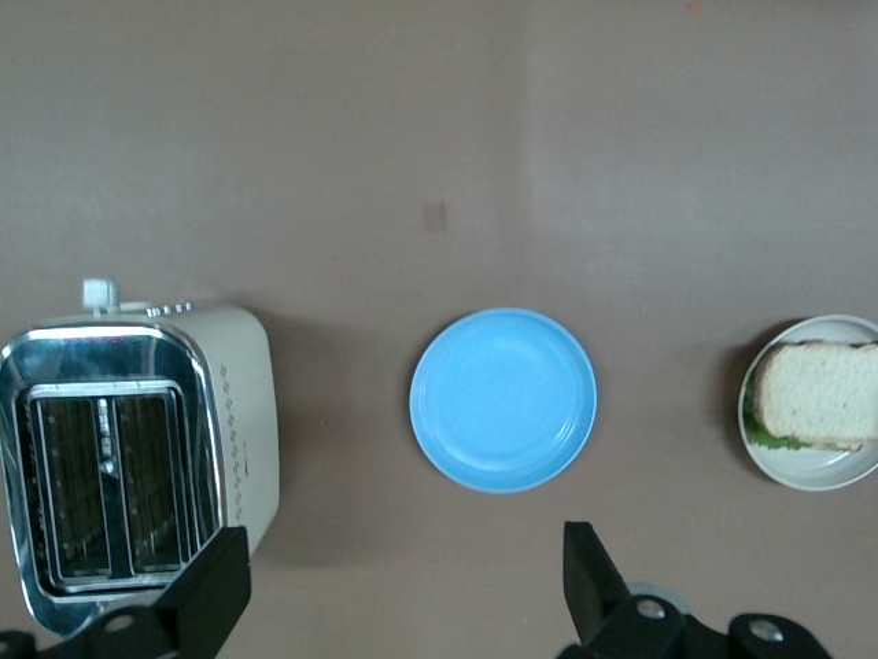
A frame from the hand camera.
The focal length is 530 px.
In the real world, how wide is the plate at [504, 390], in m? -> ~0.198 m
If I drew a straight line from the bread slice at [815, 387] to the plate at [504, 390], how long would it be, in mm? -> ~319 mm
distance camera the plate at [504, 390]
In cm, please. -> ~57.3 cm
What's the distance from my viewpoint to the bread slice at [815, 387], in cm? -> ~54.2 cm
